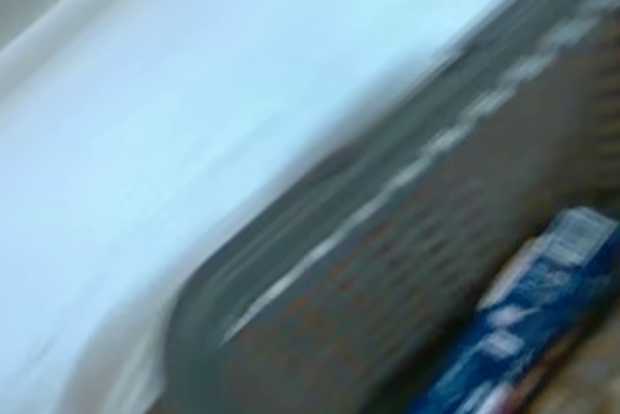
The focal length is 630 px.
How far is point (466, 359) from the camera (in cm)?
46.9
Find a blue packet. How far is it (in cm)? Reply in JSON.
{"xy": [549, 284], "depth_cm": 47.8}
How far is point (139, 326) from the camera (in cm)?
59.0
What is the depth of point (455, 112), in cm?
39.4
